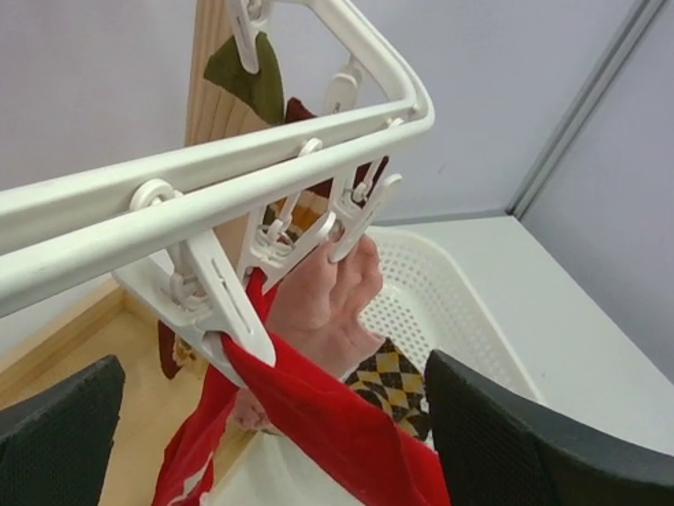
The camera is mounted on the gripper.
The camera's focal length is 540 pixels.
Question: After a horizontal flip of the picture, would the small white clip at pixel (342, 90) sit further to the right or left than the white plastic clip at pixel (203, 301)?
Answer: Left

Question: Considering only the white plastic clip at pixel (203, 301) and the small white clip at pixel (342, 90), is the small white clip at pixel (342, 90) in the background or the foreground?
Answer: The background

Question: If the white plastic clip at pixel (203, 301) started tipping sideways toward the small white clip at pixel (342, 90), which side of the white plastic clip at pixel (203, 301), right or left as the camera sees it, would need a brace?
Answer: Right

Question: Moving straight at a fixed speed, which of the small white clip at pixel (342, 90) or the white plastic clip at pixel (203, 301) would take the camera fewer seconds to touch?
Answer: The white plastic clip

